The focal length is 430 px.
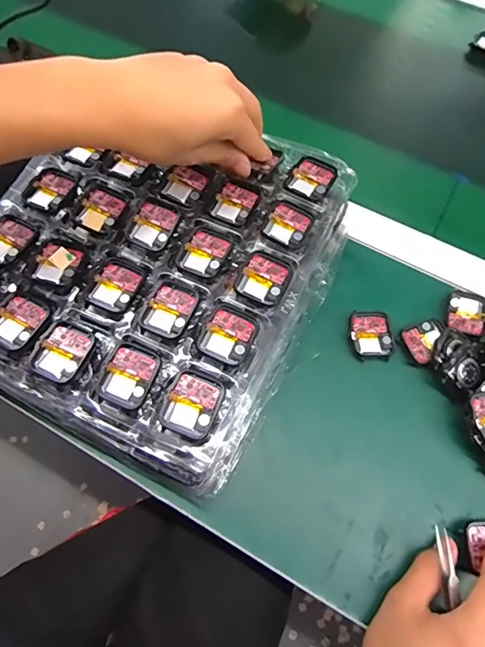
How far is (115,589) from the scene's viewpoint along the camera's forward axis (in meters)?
0.436

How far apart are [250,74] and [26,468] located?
3.810ft

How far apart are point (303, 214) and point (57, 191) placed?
0.692 ft

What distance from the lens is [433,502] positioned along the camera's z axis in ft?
1.129

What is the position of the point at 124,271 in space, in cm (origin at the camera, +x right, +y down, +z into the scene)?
(-9.3, -4.1, 33.9)

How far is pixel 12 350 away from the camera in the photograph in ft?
1.027

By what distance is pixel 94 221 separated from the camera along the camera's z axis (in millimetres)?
355

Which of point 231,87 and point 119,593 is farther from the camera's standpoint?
point 119,593

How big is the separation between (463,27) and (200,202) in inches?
22.35

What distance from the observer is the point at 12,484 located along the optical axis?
39.95 inches

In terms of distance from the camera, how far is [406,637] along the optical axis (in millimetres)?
273

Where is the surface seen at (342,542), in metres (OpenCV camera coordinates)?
(0.077, 0.168, 0.331)

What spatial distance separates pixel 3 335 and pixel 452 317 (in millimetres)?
380

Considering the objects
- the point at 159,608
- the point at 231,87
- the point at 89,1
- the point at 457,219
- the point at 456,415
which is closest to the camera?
the point at 231,87

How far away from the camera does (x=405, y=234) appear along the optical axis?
1.434 feet

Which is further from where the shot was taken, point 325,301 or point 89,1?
point 89,1

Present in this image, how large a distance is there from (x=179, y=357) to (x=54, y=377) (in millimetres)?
87

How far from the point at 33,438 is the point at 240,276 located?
36.59 inches

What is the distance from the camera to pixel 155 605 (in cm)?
41.3

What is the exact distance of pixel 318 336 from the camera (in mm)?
386

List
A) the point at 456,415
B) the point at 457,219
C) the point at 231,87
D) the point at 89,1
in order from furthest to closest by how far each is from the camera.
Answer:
the point at 89,1
the point at 457,219
the point at 456,415
the point at 231,87

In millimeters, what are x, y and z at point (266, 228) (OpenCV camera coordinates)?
(20, -78, 354)
